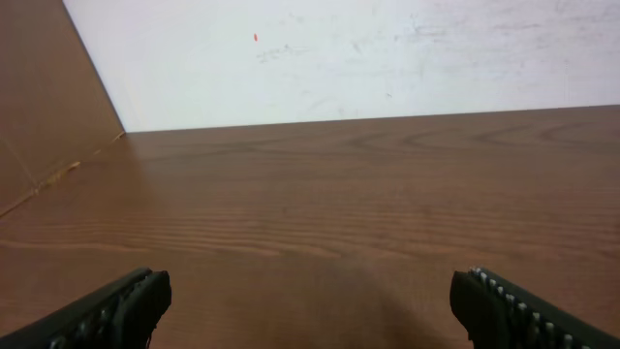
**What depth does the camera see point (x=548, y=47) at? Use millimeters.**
502 millimetres

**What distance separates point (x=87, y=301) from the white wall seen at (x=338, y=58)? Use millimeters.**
552 millimetres

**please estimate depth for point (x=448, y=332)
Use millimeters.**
246 millimetres

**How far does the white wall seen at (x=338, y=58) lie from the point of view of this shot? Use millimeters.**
559 millimetres

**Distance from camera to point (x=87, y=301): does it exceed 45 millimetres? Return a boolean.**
true

